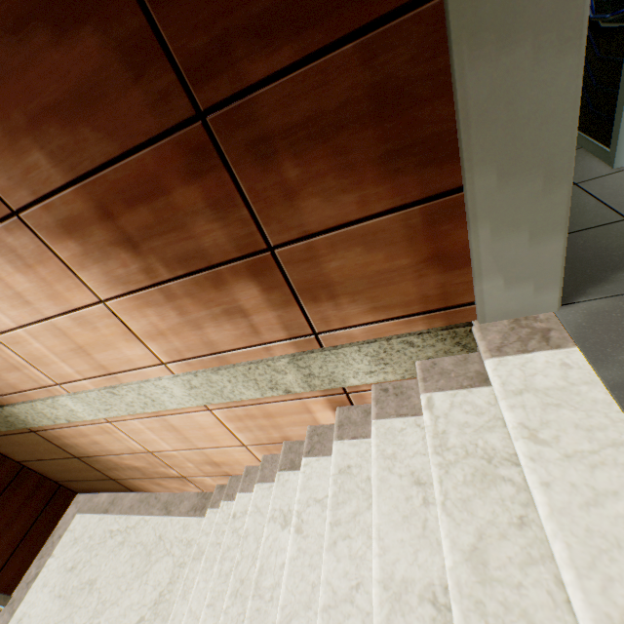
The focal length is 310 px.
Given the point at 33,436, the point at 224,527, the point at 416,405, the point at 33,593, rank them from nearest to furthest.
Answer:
the point at 416,405, the point at 224,527, the point at 33,436, the point at 33,593

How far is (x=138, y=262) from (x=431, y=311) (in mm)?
1337

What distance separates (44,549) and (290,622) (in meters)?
3.82

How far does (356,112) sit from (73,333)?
6.31 feet

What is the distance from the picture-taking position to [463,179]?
996 millimetres

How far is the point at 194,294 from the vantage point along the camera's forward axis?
1.50m

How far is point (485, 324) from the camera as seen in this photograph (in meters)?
1.34

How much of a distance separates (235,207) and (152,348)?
1090 millimetres

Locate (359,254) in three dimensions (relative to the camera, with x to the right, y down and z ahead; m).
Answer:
(0.19, -0.23, 1.25)

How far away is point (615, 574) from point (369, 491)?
95 centimetres

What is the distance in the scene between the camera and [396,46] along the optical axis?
2.73 ft

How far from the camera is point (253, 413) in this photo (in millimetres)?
2137

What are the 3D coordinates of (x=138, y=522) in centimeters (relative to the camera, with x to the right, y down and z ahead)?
(-183, 223, 330)

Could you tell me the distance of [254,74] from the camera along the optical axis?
913mm

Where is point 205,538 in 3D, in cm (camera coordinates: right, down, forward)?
(-93, 198, 272)

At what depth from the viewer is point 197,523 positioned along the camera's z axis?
3047 millimetres

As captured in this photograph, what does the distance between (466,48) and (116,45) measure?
98cm

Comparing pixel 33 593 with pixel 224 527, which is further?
pixel 33 593

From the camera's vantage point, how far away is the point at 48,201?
128 centimetres

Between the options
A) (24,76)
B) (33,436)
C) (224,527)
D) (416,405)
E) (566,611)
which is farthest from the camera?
(33,436)

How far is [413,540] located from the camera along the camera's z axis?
116 cm

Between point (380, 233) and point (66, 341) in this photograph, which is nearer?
point (380, 233)
